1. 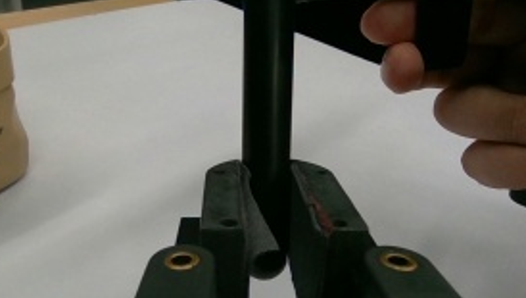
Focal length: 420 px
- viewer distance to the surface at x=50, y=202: 8 in
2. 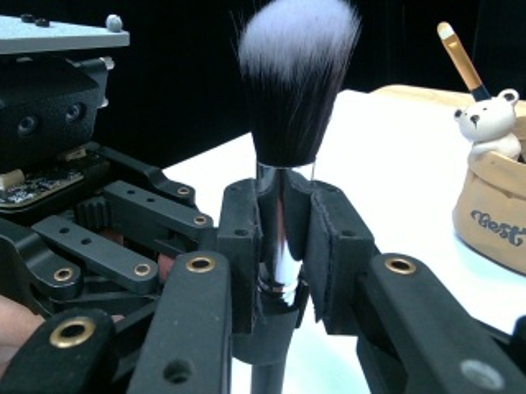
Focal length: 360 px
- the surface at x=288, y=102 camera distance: 3 in
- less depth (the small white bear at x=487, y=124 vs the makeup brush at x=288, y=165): the makeup brush
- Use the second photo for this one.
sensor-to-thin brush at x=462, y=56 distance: 8 in
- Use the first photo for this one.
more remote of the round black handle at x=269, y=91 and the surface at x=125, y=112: the surface at x=125, y=112
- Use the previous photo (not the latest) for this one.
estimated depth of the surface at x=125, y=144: 11 in
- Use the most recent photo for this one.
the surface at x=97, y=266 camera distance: 4 in
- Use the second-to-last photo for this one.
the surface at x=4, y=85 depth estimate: 7 in
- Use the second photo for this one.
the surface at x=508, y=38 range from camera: 50 in
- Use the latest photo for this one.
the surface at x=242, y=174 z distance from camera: 17 in
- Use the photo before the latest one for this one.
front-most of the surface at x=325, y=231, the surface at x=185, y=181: the surface at x=325, y=231
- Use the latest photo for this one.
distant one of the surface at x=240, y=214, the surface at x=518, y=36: the surface at x=518, y=36
